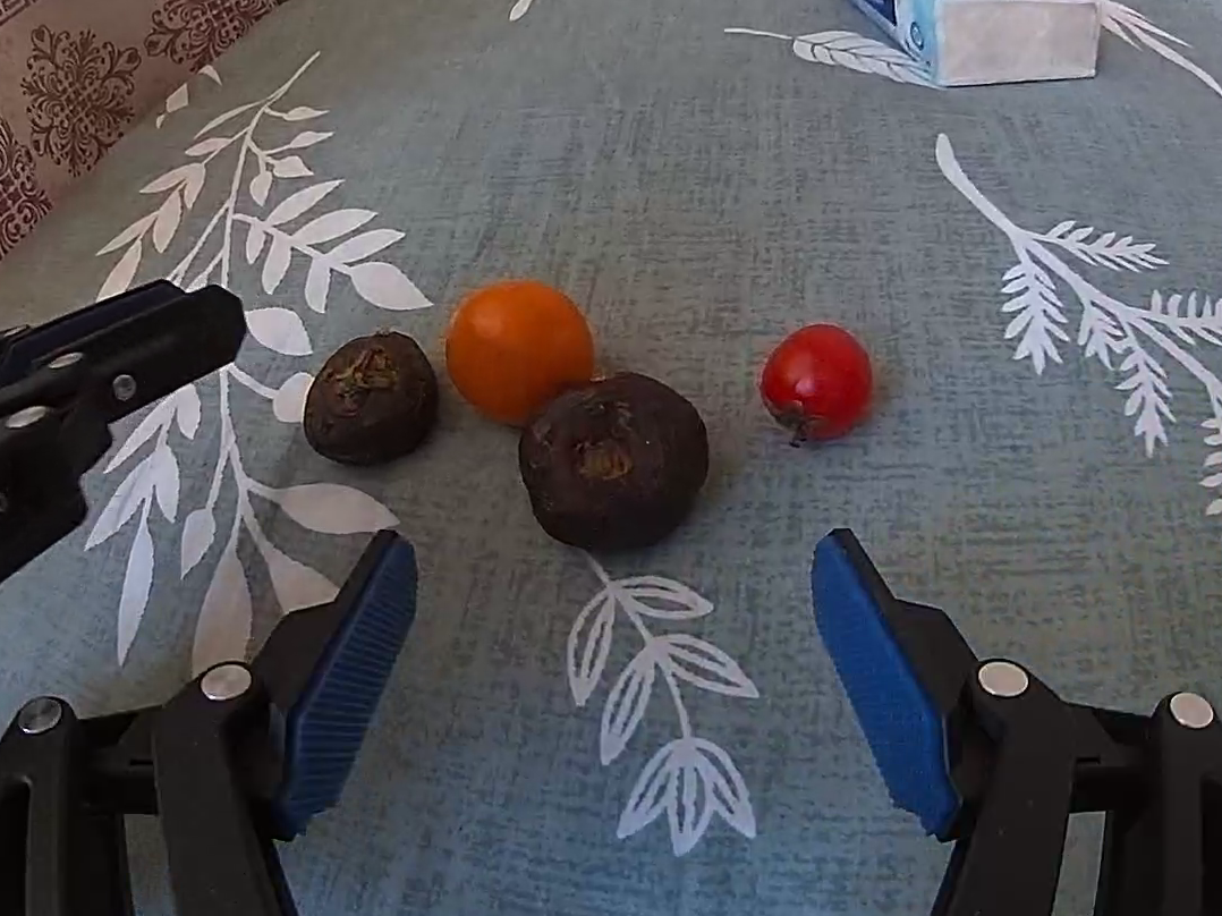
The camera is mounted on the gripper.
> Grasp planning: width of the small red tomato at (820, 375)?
2.7 centimeters
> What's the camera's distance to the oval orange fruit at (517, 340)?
16.4 centimeters
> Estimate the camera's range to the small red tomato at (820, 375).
15.5 centimeters
